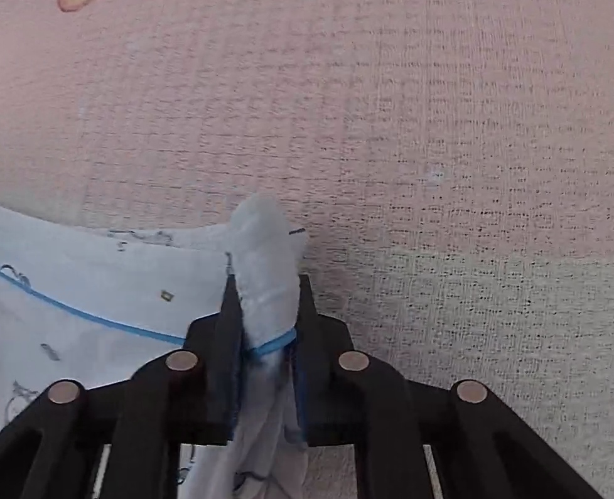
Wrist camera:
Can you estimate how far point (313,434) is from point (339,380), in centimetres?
1.2 centimetres.

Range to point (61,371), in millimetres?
145 millimetres.

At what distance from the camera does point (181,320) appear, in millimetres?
133 millimetres.

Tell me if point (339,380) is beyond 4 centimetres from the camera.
Yes.

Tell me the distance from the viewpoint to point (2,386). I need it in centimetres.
15.4 centimetres.

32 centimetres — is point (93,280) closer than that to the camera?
Yes.

